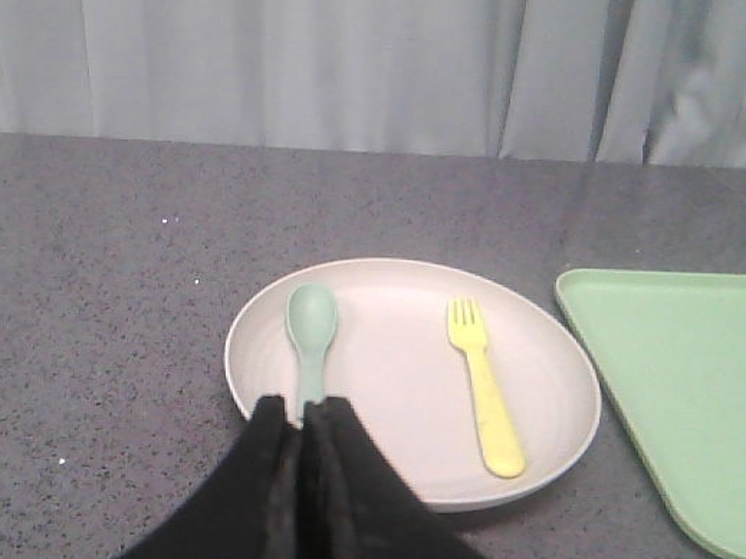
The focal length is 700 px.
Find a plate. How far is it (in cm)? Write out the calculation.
Position in the image: (393, 364)
Opposite edges: (259, 293), (580, 453)
Span in pixels = √((580 - 259)² + (453 - 293)²) = 359 px
Actual span ≈ 22.3 cm
Depth = focal length · actual span / span in pixels = 700 · 22.3 / 359 = 43.5 cm
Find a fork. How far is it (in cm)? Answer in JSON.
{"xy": [502, 450], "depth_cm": 39.6}
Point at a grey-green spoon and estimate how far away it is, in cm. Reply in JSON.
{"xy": [314, 303], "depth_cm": 49.0}
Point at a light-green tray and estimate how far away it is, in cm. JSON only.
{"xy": [677, 342], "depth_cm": 50.4}
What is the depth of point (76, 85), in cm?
74.3
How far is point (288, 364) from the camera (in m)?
0.460
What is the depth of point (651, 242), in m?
0.636
